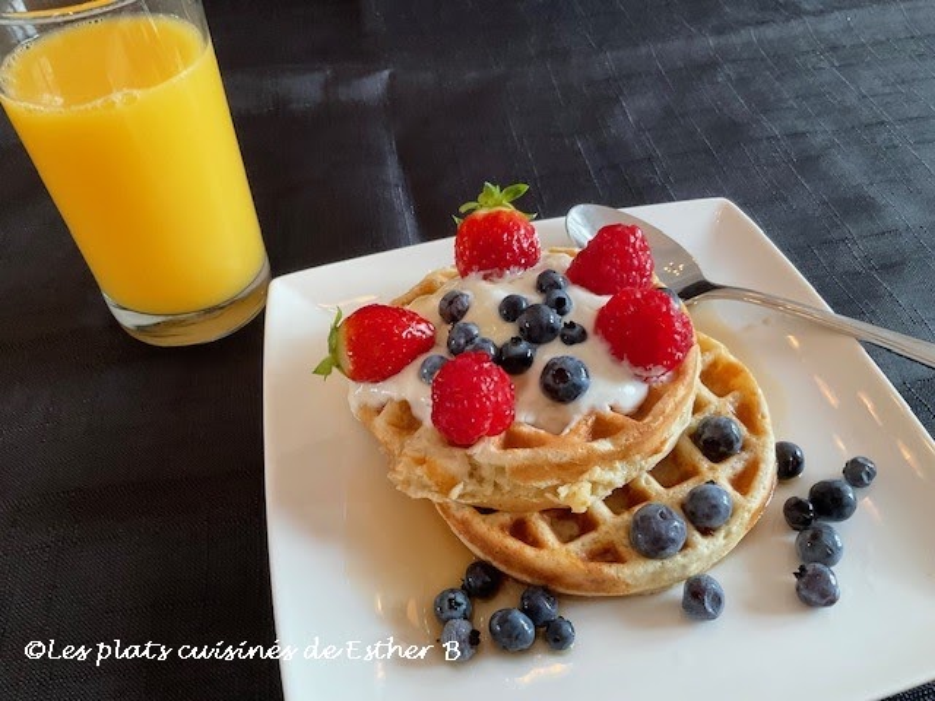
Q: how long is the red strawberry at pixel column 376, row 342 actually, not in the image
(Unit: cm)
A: approximately 3.8 centimetres
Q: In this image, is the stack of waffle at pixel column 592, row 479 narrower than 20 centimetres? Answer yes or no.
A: yes
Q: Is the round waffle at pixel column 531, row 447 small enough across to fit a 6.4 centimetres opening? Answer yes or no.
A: no
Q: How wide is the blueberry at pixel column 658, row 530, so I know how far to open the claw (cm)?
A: approximately 1.6 centimetres
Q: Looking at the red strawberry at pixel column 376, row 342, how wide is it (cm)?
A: approximately 2.2 centimetres
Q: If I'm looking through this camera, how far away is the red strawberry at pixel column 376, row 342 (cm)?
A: approximately 38.2 centimetres
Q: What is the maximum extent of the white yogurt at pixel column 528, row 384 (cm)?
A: approximately 8.7 centimetres
